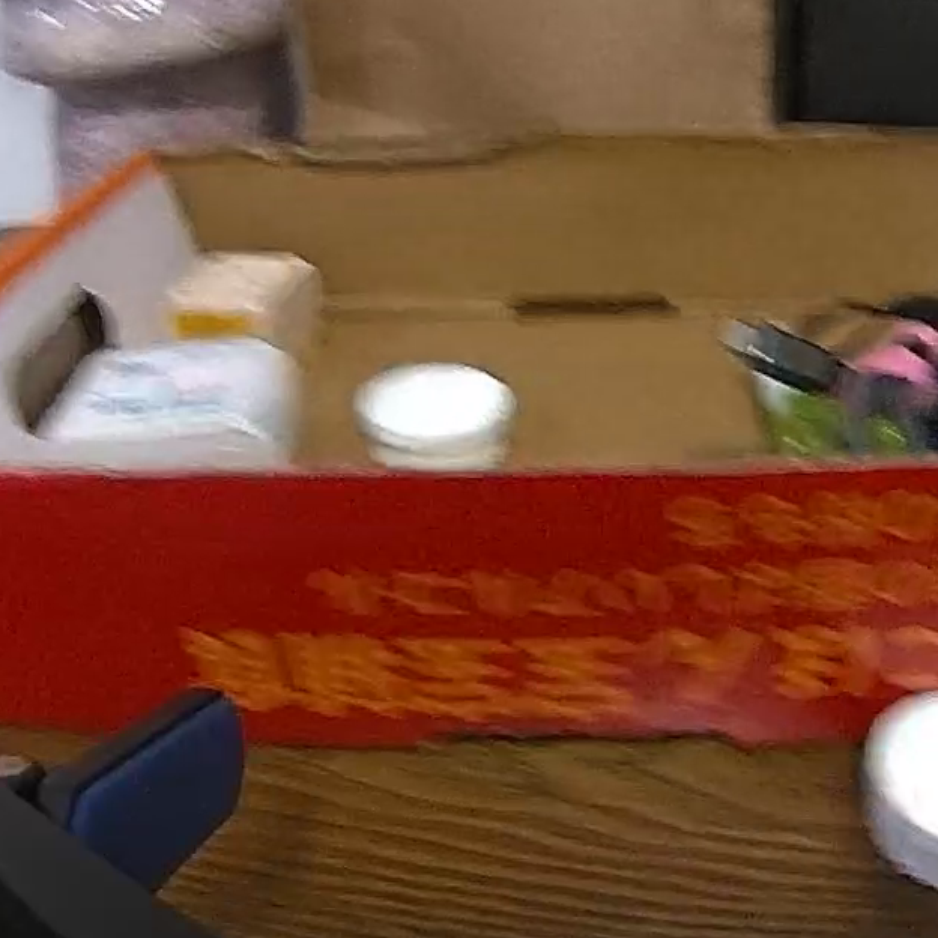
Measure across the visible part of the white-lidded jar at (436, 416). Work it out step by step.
True span ≈ 4.4 cm
Opposite edges: (357, 416), (513, 416)
Apparent span = 513 − 357 = 156 px
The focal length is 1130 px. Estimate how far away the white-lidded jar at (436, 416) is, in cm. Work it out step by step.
Distance = focal length × true span / apparent span = 1130 × 4.4 / 156 = 31.9 cm
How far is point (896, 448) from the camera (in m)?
0.25
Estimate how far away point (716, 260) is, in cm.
40.5
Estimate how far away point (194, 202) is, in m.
0.39
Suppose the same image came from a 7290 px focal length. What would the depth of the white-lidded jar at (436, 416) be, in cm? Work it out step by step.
Distance = focal length × true span / apparent span = 7290 × 4.4 / 156 = 205.6 cm
